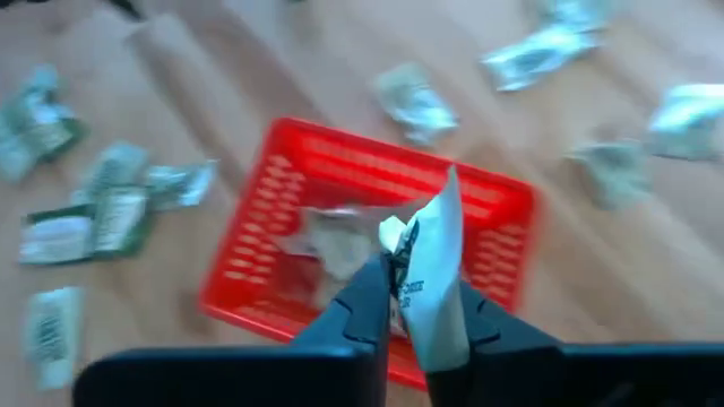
If the green packet located at x=59, y=230 were slid sideways to the farther side edge of the photo, which edge would it reach, left or right? -> right
Which side of the green packet located at x=59, y=230 is its near side to the gripper, right or left, as the camera sees it? -> right
